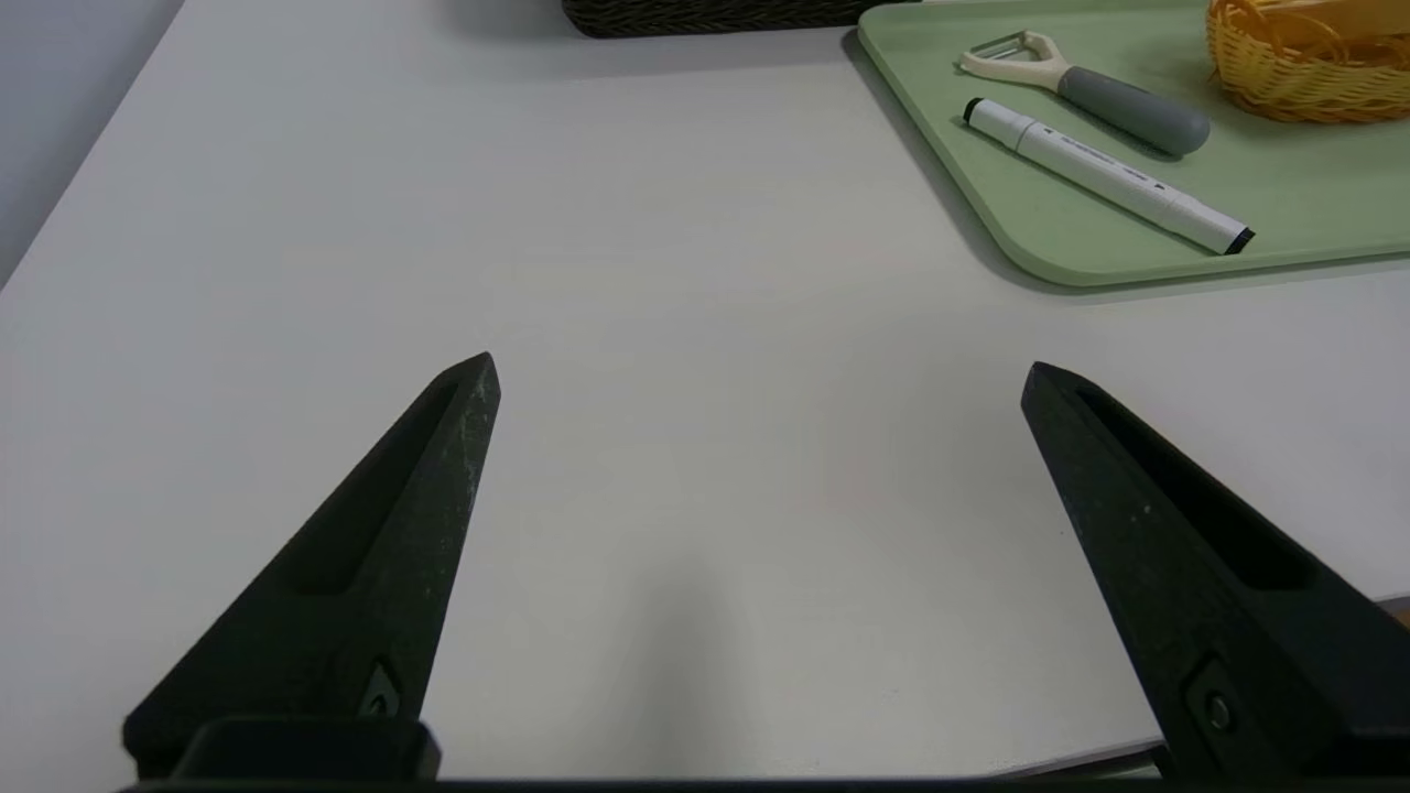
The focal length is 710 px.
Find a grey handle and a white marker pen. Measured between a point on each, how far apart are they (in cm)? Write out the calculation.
Grey handle: pixel (1158, 119), depth: about 36.6 cm
White marker pen: pixel (1070, 158), depth: about 34.9 cm
Gap across the image: about 6.1 cm
Depth gap = 36.6 - 34.9 = 1.7 cm
Straight-line distance = sqrt(gap across the image^2 + depth gap^2) = sqrt(6.1^2 + 1.7^2) = 6.3 cm
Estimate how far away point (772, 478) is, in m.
0.244
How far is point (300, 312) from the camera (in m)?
0.289
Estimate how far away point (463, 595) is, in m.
0.216
